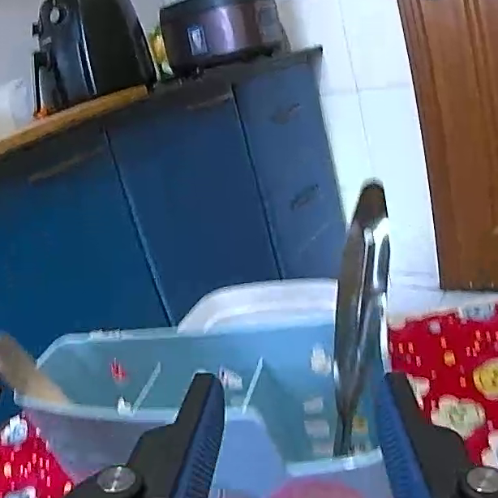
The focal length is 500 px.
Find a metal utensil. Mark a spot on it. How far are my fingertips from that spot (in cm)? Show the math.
Where the fingertips would meet: pixel (301, 398), depth ≈ 12.9 cm
Metal utensil: pixel (365, 263), depth ≈ 21.5 cm
Forward = object depth − fingertip depth = 21.5 − 12.9 = 8.6 cm
Right of the fingertips ≈ 2.9 cm
Down from the fingertips ≈ -3.6 cm
Straight-line distance = √(forward² + right² + down²) = √(8.6² + 2.9² + (-3.6)²) = 9.8 cm
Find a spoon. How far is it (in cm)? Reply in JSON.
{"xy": [18, 369], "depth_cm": 22.5}
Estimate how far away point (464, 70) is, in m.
1.160
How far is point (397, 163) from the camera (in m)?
1.410
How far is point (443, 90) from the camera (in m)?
1.211
